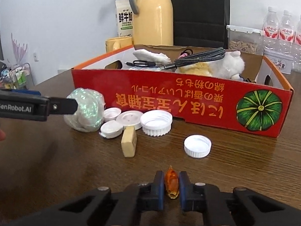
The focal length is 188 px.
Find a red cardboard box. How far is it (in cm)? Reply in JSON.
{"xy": [196, 105], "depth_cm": 23.7}
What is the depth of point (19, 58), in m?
1.43
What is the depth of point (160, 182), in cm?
11.0
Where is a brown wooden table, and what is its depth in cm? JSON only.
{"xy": [271, 176], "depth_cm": 17.5}
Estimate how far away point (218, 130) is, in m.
0.24
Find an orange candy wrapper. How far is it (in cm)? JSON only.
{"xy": [171, 182], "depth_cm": 13.5}
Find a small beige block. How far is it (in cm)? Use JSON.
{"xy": [129, 141], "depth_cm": 19.1}
